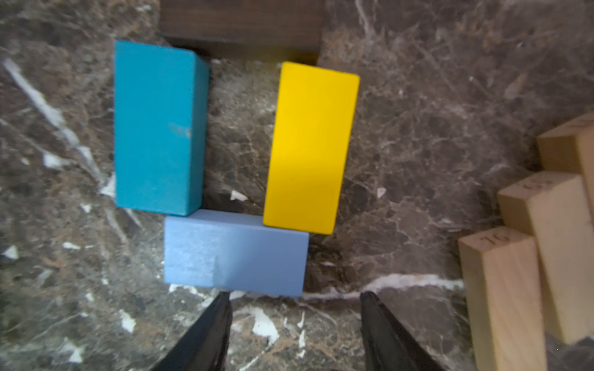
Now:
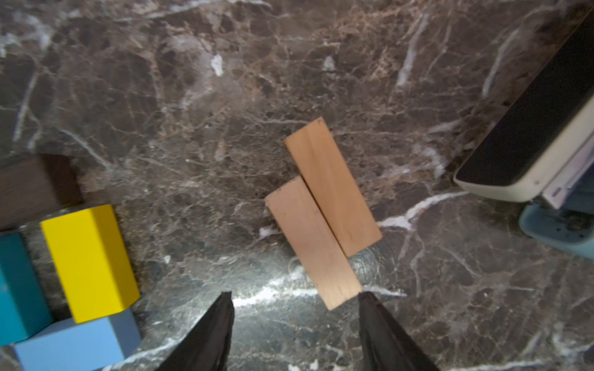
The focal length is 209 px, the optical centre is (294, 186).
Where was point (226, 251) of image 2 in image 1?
[454, 214]
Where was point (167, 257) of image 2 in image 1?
[382, 190]
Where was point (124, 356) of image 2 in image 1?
[300, 290]
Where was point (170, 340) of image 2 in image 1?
[332, 291]
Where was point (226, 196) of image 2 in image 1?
[490, 147]
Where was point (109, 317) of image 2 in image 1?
[309, 235]
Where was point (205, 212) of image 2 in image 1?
[457, 155]
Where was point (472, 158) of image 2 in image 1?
out of view
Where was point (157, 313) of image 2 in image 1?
[334, 253]
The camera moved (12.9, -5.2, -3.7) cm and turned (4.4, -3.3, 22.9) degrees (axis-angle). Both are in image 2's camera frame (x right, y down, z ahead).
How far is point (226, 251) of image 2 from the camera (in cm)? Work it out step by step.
Match in image 1: (454, 214)
Lens distortion: small
Corrected for the turn = (454, 214) rotated by (-4.4, 3.3, -22.9) degrees = (475, 161)
Disparity in x = 475 - 226 = 249 px
Pixels from centre = 475 - 294 = 181 px
Depth = (focal length * move right - pixels from centre * move ahead) / disparity = (209 * 12.9 - 181 * (-3.7)) / 249 = (2696.1 - (-669.7)) / 249 = 3365.8 / 249 = 13.5 cm
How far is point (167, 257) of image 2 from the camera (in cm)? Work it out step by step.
Match in image 1: (382, 190)
Lens distortion: small
Corrected for the turn = (382, 190) rotated by (-4.4, 3.3, -22.9) degrees = (394, 168)
Disparity in x = 394 - 167 = 227 px
Pixels from centre = 394 - 294 = 100 px
Depth = (focal length * move right - pixels from centre * move ahead) / disparity = (209 * 12.9 - 100 * (-3.7)) / 227 = (2696.1 - (-370)) / 227 = 3066.1 / 227 = 13.5 cm
